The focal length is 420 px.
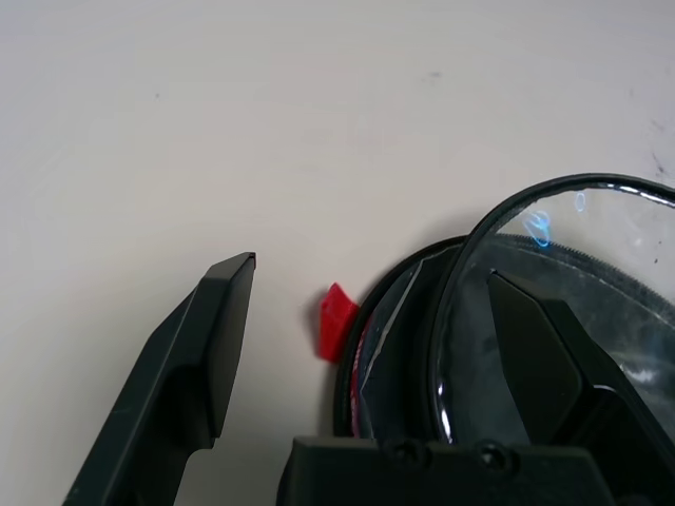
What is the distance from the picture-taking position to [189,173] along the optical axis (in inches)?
7.57

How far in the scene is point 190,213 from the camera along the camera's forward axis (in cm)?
18.4

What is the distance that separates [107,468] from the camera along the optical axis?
5.9cm

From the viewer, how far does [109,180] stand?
0.604 ft

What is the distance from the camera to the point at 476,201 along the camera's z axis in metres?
0.224

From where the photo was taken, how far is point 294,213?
7.66 inches

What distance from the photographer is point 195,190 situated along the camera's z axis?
189 mm

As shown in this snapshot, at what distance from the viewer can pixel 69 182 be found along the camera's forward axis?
0.181 metres
